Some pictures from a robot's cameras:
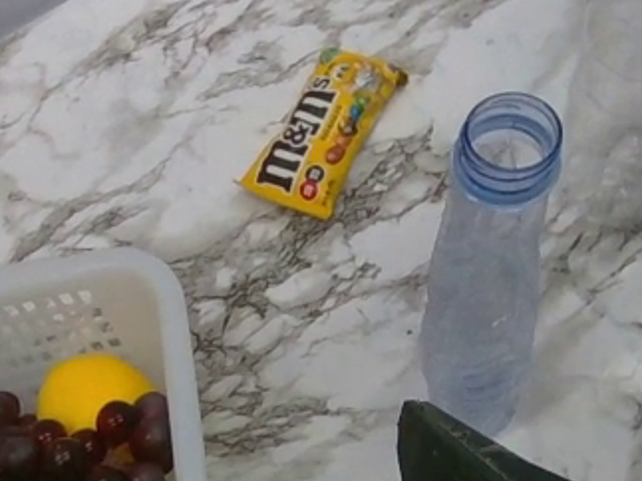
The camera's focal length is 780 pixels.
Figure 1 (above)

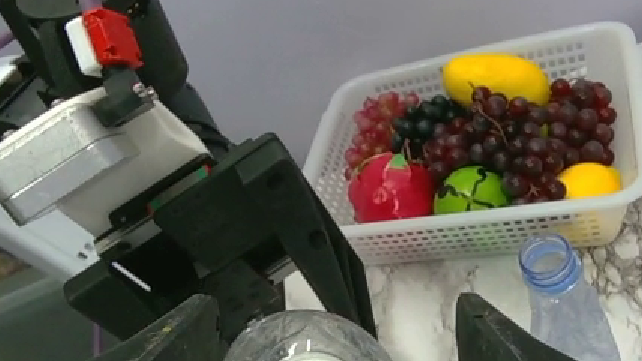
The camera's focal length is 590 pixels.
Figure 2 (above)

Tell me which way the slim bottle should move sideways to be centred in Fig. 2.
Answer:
left
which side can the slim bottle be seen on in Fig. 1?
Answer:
right
